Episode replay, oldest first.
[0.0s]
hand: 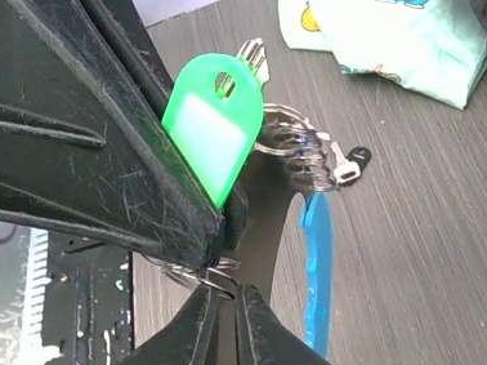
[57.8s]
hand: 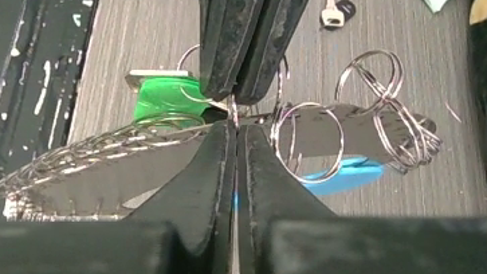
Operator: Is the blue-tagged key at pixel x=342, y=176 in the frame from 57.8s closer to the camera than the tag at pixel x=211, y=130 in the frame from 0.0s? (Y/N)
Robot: N.
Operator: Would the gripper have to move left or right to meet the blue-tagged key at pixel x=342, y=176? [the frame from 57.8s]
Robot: Right.
